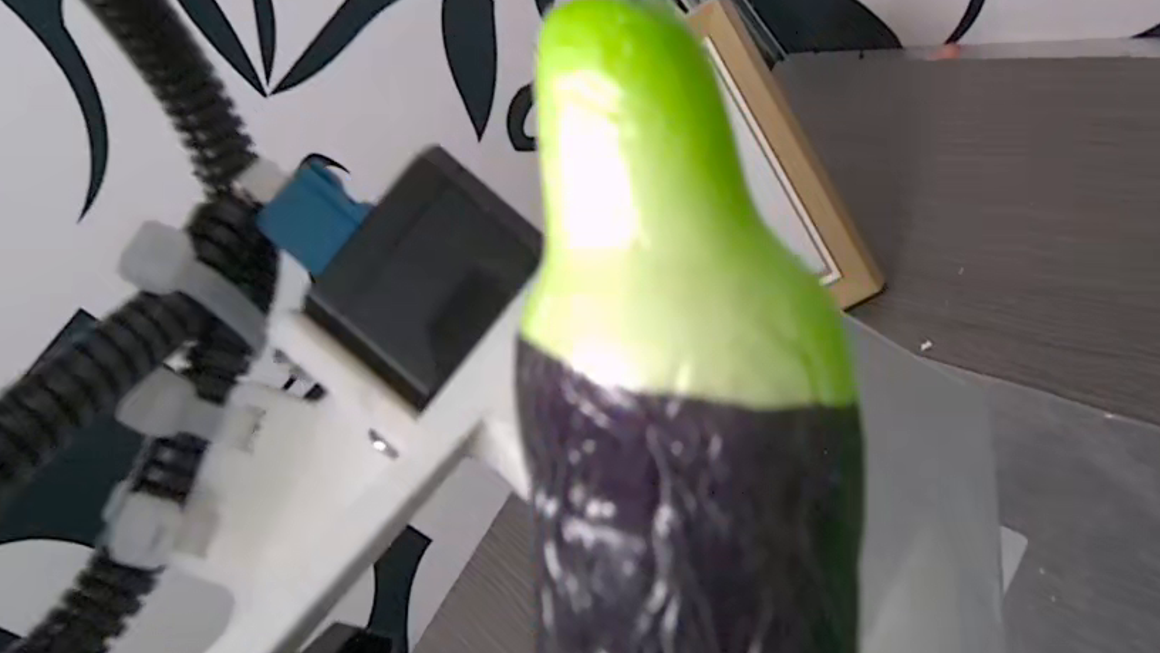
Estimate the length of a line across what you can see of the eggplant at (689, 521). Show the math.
Actual span: about 2.4 cm
Edge pixels: (537, 530), (862, 512)
Span in pixels = sqrt((862 - 537)^2 + (530 - 512)^2) = 325 px
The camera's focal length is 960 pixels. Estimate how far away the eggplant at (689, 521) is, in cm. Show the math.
Distance = focal length * actual span / span in pixels = 960 * 2.4 / 325 = 7.1 cm
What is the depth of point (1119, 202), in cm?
51.4
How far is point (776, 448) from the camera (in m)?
0.068
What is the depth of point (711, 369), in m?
0.068
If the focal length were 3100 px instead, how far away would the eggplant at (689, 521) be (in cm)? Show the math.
Distance = focal length * actual span / span in pixels = 3100 * 2.4 / 325 = 22.9 cm
